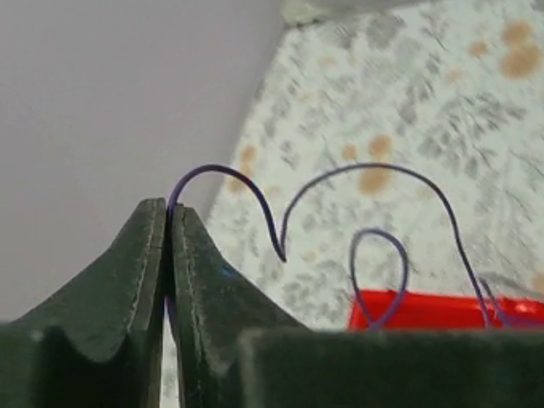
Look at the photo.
pixel (241, 88) camera distance: 34.6 inches
depth reading for pixel (0, 117): 24.3 inches
pixel (377, 35) z-depth: 31.3 inches
z offset pixel (268, 70) from pixel (112, 156): 7.1 inches
camera range to pixel (308, 223): 28.2 inches
